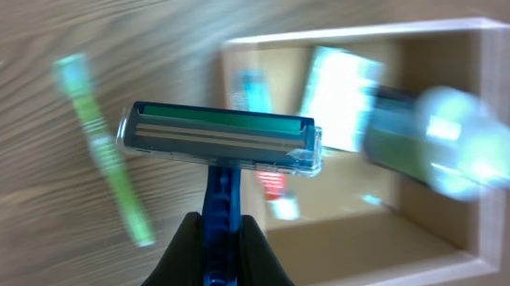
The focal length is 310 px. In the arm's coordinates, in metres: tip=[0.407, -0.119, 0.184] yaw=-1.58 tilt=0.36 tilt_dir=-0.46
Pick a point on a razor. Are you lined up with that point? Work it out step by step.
Razor: pixel (233, 140)
Going straight down, the gripper lands at: (222, 226)
Error right in the picture: about 0.002 m
Error up in the picture: about 0.029 m
Picture right, in the arm's axes = (cos(yaw), sin(yaw)) = (cos(-1.58), sin(-1.58)) = (-0.009, -1.000)
Picture up, in the arm's axes = (-sin(yaw), cos(yaw)) = (1.000, -0.009)
Move = error right * picture right + error up * picture up = 0.002 * (-0.009, -1.000) + 0.029 * (1.000, -0.009) = (0.029, -0.002) m
Target = tip + move = (0.407, -0.119) + (0.029, -0.002) = (0.436, -0.121) m
Distance to move = sqrt(0.029^2 + (-0.002)^2) = 0.029 m
Lined up (within 0.02 m)? 0.029 >= 0.02, so no
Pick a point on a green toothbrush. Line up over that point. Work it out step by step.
Green toothbrush: pixel (71, 73)
Going straight down, the gripper lands at: (222, 226)
Error right in the picture: about -0.100 m
Error up in the picture: about 0.048 m
Picture right, in the arm's axes = (cos(yaw), sin(yaw)) = (cos(-1.58), sin(-1.58)) = (-0.009, -1.000)
Picture up, in the arm's axes = (-sin(yaw), cos(yaw)) = (1.000, -0.009)
Move = error right * picture right + error up * picture up = -0.100 * (-0.009, -1.000) + 0.048 * (1.000, -0.009) = (0.049, 0.100) m
Target = tip + move = (0.407, -0.119) + (0.049, 0.100) = (0.456, -0.019) m
Distance to move = sqrt(0.049^2 + 0.100^2) = 0.111 m
Lined up before the move (within 0.02 m)? 0.111 >= 0.02, so no
